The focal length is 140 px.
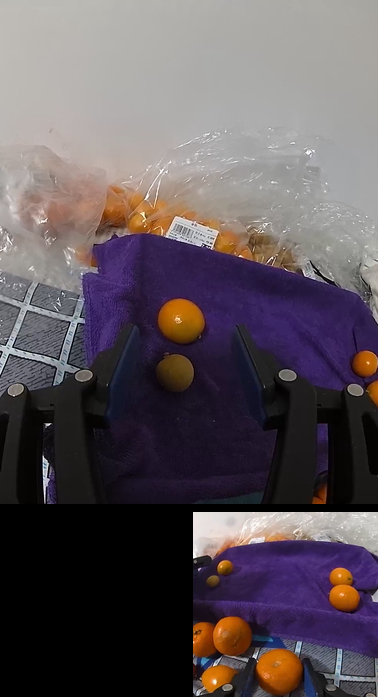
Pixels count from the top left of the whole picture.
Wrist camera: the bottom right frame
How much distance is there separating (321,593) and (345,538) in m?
0.204

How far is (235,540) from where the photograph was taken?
386 millimetres

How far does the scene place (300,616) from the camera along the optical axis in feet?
0.400

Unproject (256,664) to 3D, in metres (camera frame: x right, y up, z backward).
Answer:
(-0.024, -0.048, -0.101)

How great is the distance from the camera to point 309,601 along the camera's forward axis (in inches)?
6.87

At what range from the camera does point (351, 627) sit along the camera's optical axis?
0.110 m

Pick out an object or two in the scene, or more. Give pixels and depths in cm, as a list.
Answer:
- towel (287,591): 19.5 cm
- mandarin (278,672): 8.9 cm

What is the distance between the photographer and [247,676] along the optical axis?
0.260 feet

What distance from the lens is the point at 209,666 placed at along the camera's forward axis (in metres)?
0.125

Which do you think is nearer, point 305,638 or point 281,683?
point 281,683

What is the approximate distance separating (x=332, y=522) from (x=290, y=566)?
0.641ft

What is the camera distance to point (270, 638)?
0.476 ft

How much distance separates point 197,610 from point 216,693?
0.461 feet

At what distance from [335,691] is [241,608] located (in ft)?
0.371

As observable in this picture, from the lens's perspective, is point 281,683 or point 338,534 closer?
point 281,683

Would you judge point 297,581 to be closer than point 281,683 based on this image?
No

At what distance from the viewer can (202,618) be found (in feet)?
0.540

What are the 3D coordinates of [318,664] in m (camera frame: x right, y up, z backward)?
(0.032, -0.056, -0.117)
